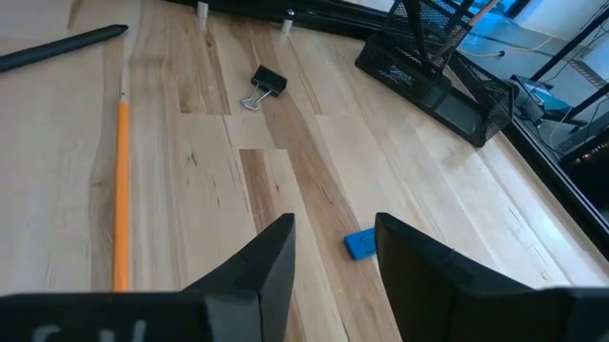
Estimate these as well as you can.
Query: Find the depth of the orange pencil @ 121,190. (in cm)
Result: 20.0 centimetres
Query: What's the spacing between the jaw tips and the binder clip @ 266,85? (in cm)
Result: 23.5 centimetres
Query: Still short of the blue eraser @ 360,243 after the jaws advance 4.7 centimetres straight ahead? (yes/no)
Result: yes
Query: In which lateral direction, left or right, does the black pen @ 62,47 sit relative to the gripper?
Result: left
Query: Before approaching the blue eraser @ 360,243, how far must I move horizontally and vertically to be lined up? (in cm)
Result: right 2.7 centimetres, down 8.2 centimetres
